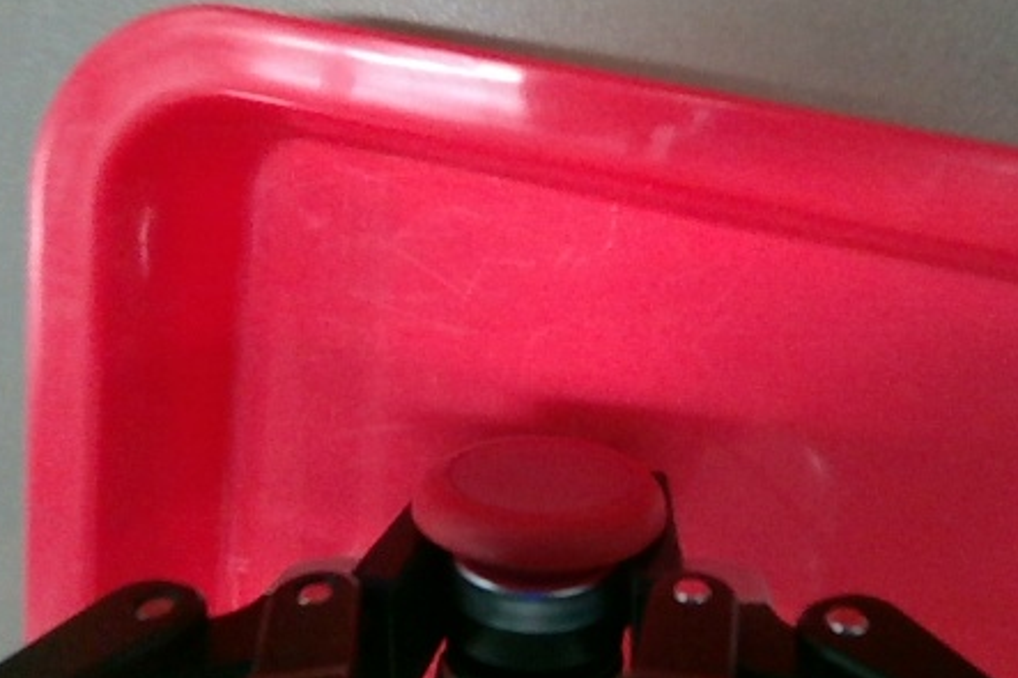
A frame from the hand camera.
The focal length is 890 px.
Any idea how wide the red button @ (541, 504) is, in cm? That'd be about 3.8 cm.
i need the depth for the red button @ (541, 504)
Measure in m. Roughly 0.129 m from the viewpoint.
